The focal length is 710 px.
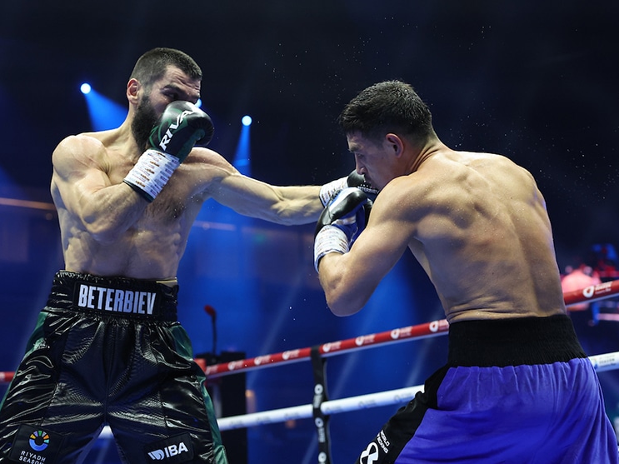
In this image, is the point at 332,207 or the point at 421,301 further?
the point at 421,301

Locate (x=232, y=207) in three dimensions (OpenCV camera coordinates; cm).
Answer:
(-30, -9, 275)

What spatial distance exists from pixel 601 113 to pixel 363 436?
16.0ft

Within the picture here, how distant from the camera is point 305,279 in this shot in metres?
10.1

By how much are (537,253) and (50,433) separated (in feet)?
4.64

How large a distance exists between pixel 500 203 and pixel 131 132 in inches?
55.3

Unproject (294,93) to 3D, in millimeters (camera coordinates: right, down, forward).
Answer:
(-183, -1687, 8710)

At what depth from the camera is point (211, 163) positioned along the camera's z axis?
2.61m

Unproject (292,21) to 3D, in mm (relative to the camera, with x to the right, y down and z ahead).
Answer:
(-171, -2167, 7343)

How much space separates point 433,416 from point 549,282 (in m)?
0.40

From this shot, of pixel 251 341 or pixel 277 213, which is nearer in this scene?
pixel 277 213

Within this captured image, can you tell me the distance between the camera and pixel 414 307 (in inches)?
390

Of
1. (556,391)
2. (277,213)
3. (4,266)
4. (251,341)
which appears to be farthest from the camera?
(251,341)

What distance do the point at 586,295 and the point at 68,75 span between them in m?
6.66

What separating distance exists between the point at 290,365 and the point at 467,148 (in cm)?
405

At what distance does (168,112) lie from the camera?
231 cm

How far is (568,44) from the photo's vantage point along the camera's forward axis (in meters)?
8.03

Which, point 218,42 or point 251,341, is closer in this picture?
point 218,42

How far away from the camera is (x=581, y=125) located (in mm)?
8826

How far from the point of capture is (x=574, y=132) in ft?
29.2

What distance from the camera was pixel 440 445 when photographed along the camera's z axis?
1522 mm

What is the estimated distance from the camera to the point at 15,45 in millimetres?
7297

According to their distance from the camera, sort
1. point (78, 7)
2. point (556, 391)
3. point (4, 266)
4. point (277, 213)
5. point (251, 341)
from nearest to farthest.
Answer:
point (556, 391), point (277, 213), point (78, 7), point (4, 266), point (251, 341)
